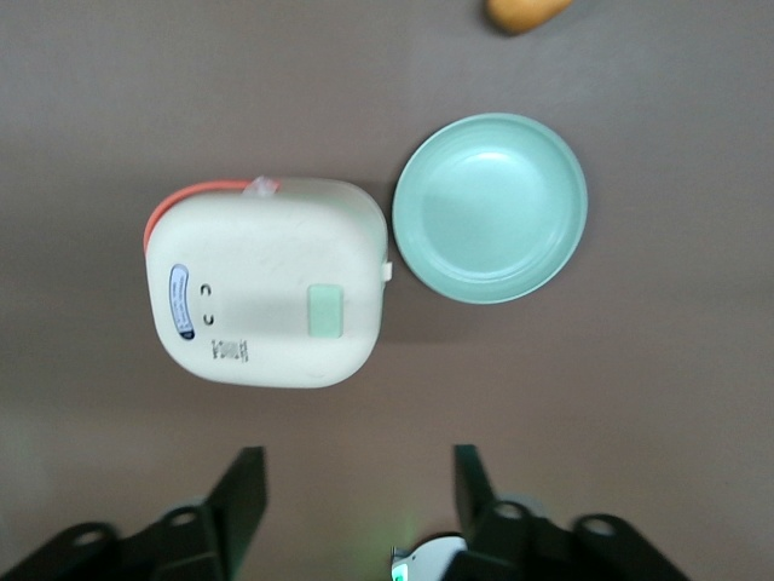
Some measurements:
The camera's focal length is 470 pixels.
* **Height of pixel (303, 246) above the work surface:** 185 mm.
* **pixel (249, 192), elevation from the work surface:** 158 mm.
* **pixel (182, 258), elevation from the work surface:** 187 mm.
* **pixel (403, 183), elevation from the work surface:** 20 mm.
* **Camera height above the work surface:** 517 mm.
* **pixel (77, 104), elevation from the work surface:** 0 mm.
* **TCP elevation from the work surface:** 390 mm.
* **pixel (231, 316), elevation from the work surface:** 187 mm.
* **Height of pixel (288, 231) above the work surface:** 183 mm.
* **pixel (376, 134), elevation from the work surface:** 0 mm.
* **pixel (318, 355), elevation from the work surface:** 184 mm.
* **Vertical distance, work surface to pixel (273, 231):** 183 mm.
